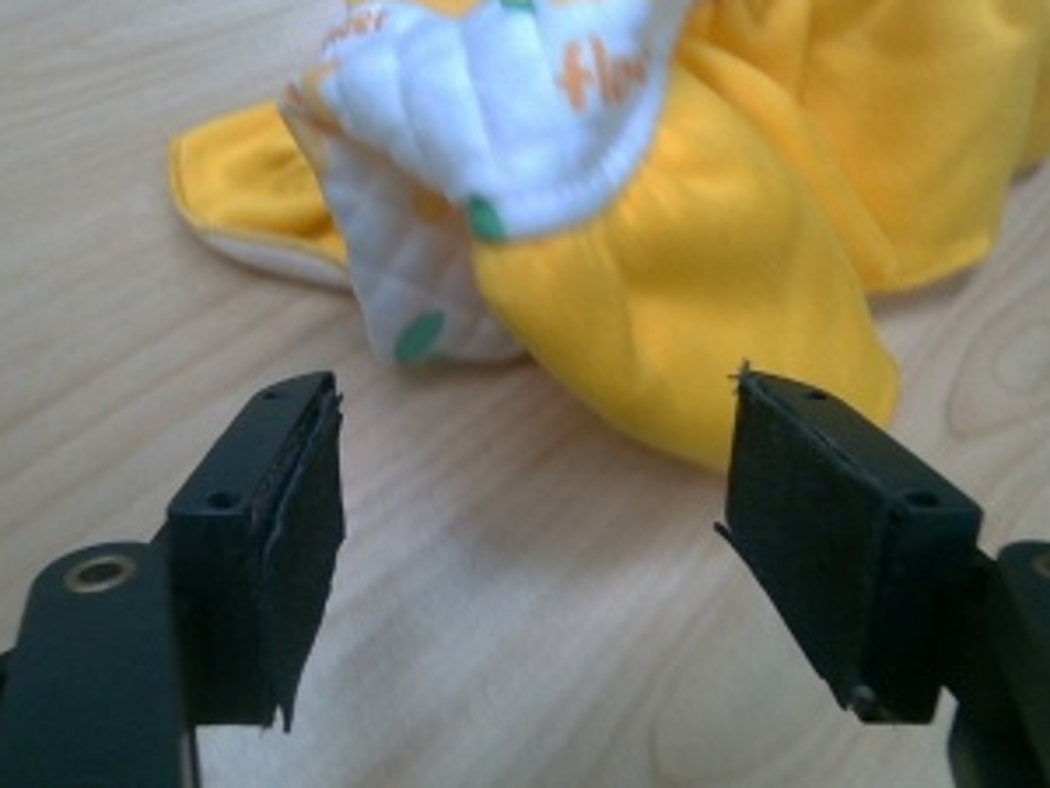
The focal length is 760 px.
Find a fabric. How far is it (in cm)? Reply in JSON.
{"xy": [645, 155], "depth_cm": 12.1}
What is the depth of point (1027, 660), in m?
0.059
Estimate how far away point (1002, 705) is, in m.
0.063
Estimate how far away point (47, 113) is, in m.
0.202
